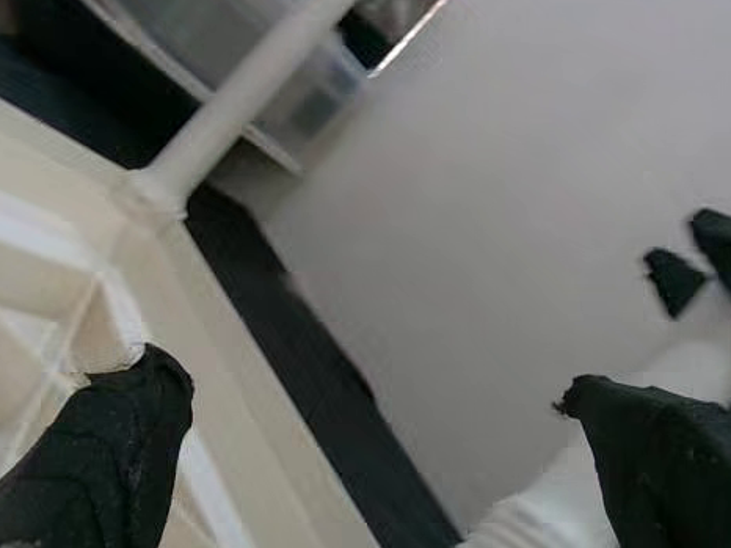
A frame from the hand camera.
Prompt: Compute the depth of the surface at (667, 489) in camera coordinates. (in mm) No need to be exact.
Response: It's 77 mm away.

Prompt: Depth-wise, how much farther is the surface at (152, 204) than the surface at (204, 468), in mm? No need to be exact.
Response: Roughly 134 mm farther from the camera.

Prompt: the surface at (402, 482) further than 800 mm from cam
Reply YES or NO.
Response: NO

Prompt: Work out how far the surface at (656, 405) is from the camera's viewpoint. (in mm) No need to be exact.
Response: 82 mm.

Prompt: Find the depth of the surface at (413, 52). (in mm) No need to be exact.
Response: I'd say 869 mm.

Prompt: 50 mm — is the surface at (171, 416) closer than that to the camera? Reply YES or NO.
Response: NO

